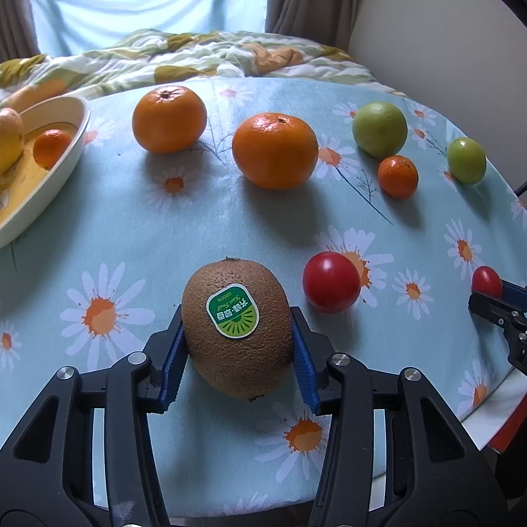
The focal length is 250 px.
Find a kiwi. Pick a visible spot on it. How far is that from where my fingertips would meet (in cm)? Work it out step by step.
Where the fingertips would meet: at (239, 313), depth ≈ 13.1 cm
Kiwi: at (242, 352), depth ≈ 8.9 cm
Forward = object depth − fingertip depth = 8.9 − 13.1 = -4.2 cm
Right of the fingertips ≈ 0.1 cm
Down from the fingertips ≈ 0.5 cm
Straight-line distance = √(forward² + right² + down²) = √((-4.2)² + 0.1² + 0.5²) = 4.2 cm
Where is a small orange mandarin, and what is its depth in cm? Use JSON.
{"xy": [274, 147], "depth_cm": 13.7}
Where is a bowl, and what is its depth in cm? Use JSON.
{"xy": [64, 108], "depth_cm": 19.0}
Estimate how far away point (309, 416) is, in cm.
10.5
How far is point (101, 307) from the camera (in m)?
0.13
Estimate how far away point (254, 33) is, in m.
0.86
